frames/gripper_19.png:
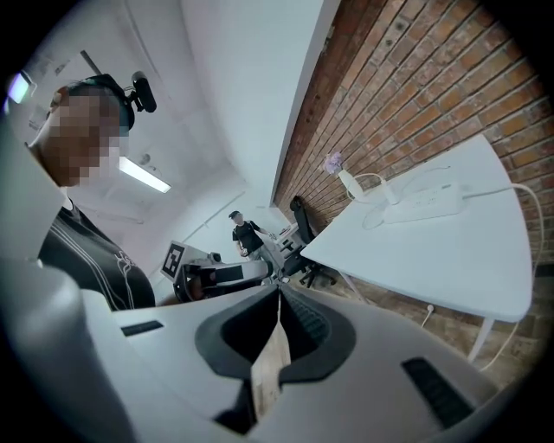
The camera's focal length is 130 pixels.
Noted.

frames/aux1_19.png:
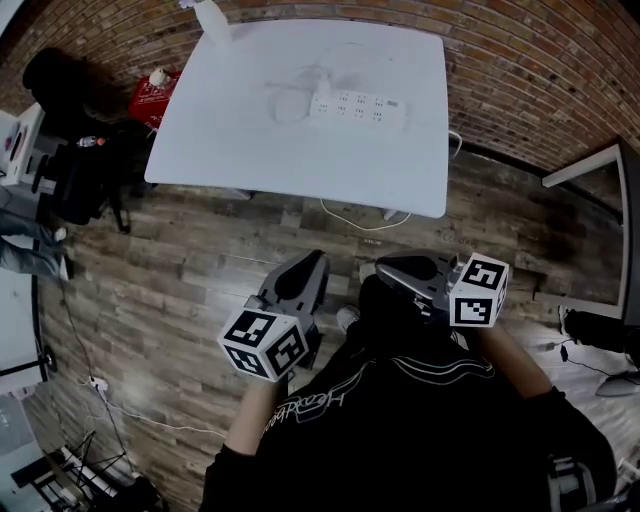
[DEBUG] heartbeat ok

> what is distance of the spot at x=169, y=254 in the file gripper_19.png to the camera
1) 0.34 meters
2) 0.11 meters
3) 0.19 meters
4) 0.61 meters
3
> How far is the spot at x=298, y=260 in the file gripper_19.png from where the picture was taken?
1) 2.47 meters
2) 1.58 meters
2
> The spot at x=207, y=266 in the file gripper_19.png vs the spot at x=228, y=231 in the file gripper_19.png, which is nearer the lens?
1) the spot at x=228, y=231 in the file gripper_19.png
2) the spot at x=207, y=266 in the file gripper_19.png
2
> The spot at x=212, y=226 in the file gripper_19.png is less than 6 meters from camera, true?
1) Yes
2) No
1
